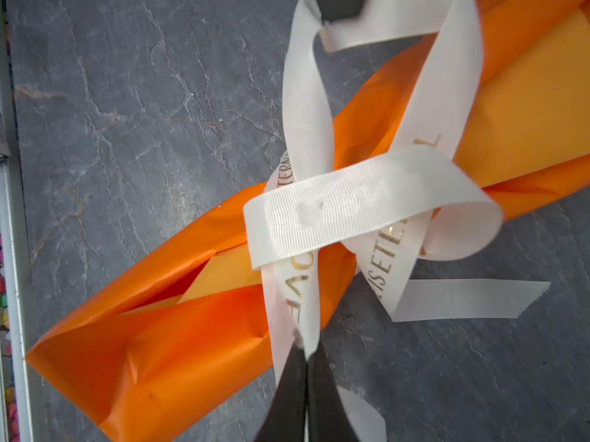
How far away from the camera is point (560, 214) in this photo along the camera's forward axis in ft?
0.59

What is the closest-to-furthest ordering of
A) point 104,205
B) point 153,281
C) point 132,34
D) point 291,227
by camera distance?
1. point 291,227
2. point 153,281
3. point 104,205
4. point 132,34

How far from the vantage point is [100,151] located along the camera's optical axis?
209mm

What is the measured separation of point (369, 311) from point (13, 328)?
261 mm

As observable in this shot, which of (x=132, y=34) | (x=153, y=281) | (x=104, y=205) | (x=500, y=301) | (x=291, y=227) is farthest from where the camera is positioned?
(x=132, y=34)

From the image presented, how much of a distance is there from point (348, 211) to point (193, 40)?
228 mm

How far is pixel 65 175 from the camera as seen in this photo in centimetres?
20.8

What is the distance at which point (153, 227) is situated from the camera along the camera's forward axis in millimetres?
197

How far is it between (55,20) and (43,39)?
20 millimetres

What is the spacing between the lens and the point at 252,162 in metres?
0.20

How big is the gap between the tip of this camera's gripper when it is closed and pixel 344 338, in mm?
93

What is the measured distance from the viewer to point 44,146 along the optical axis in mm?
213

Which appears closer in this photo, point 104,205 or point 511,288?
point 511,288

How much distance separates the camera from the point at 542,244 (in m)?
0.18

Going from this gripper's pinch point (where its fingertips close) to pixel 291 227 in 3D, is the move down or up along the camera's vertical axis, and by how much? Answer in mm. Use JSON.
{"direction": "up", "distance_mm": 45}

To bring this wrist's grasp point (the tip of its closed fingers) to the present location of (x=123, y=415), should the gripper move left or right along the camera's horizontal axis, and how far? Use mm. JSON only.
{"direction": "left", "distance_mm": 90}

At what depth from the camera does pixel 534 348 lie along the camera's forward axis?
169mm

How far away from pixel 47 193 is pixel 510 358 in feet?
1.20

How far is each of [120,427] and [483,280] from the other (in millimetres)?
237

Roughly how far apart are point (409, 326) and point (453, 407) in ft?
0.18

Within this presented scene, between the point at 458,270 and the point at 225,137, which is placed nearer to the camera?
the point at 458,270

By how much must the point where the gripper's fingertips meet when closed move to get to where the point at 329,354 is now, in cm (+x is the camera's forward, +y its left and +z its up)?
(8.1, -2.2, -4.0)

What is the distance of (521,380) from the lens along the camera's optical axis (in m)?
0.17

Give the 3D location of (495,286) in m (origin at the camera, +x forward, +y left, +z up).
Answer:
(0.176, -0.146, -0.044)

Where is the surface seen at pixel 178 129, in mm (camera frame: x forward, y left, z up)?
(208, 96, 72)

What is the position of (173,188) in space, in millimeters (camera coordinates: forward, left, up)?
(201, 96, 24)

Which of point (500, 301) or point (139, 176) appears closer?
point (500, 301)
